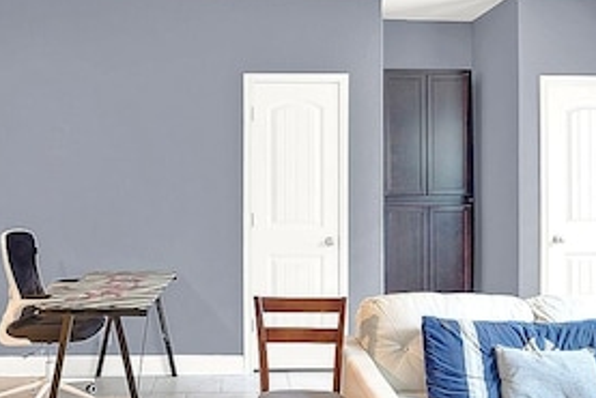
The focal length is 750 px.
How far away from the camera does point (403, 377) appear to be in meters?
3.30

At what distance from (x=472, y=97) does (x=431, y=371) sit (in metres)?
3.89

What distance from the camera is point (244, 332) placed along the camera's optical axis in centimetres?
527

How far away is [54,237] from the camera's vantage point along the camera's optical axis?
518 centimetres

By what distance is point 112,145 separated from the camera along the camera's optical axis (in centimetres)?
521

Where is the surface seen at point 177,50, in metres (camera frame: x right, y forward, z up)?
(-0.85, 5.25, 1.04)

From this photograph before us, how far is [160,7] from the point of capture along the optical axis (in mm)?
5236

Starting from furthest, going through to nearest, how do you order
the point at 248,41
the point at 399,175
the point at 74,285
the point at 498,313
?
1. the point at 399,175
2. the point at 248,41
3. the point at 74,285
4. the point at 498,313

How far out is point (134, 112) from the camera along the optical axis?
5.22 m

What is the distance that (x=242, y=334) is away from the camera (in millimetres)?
5269

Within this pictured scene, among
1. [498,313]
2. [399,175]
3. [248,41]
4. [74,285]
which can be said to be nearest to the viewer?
[498,313]

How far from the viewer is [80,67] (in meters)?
5.20

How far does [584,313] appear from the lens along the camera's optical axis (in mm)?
3432

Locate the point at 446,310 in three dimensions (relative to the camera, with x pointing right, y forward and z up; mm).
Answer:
(656, 3386, -496)

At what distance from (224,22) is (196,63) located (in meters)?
0.35

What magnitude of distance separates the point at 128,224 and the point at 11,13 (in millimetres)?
1674

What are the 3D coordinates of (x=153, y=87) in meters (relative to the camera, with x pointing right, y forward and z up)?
(-1.01, 5.24, 0.79)

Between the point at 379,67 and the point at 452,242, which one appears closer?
the point at 379,67

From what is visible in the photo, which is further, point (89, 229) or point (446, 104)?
point (446, 104)

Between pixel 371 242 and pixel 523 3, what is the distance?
208cm

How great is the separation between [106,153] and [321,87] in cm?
158

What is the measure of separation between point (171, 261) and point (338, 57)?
6.11 feet

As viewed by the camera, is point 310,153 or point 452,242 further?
point 452,242
